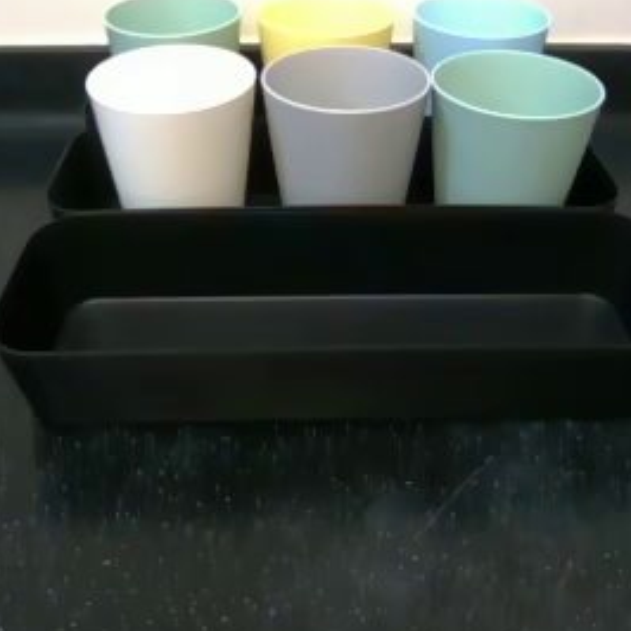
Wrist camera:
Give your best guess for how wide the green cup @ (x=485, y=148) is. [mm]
approx. 66 mm
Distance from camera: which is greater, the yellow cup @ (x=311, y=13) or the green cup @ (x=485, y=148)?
the yellow cup
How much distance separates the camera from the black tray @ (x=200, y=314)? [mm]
approx. 341 mm
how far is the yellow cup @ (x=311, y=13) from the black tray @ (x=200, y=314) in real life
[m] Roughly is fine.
approx. 0.20 m
